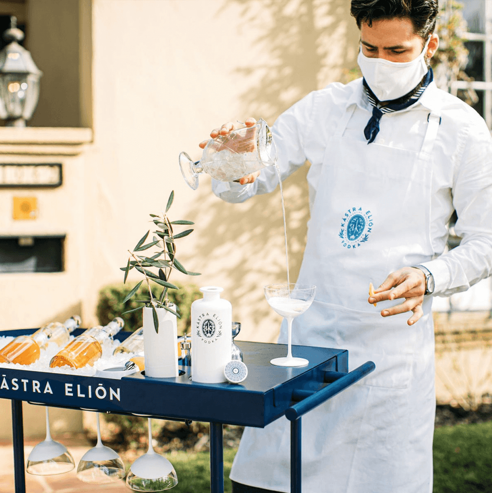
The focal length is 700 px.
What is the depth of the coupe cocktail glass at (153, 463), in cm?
168.1
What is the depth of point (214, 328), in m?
1.56
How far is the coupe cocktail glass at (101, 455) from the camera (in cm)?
181.0
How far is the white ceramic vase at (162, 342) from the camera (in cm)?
161.0
